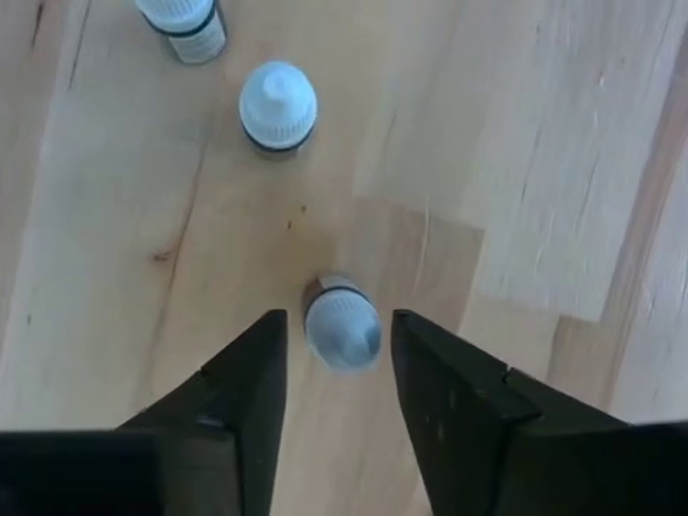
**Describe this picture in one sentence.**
Two black gripper fingers are on either side of a small white-capped bottle on a light wooden surface, with two more similar bottles further away.

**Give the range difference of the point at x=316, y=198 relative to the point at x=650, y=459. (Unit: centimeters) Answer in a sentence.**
The point at x=316, y=198 is more remote from the camera than the point at x=650, y=459 by 9.5 cm.

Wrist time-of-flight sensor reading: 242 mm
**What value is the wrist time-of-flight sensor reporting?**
It reads 242 mm.

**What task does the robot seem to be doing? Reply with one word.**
Grasping

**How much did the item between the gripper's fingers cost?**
The photo doesn't show its price, so I can't tell.

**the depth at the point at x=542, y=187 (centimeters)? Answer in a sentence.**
Looking through the camera, the point at x=542, y=187 is about 14.6 cm away.

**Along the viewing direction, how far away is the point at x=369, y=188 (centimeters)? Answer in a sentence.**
The point at x=369, y=188 lies at roughly 13.9 cm from the camera.

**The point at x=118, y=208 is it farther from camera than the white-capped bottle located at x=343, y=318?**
yes

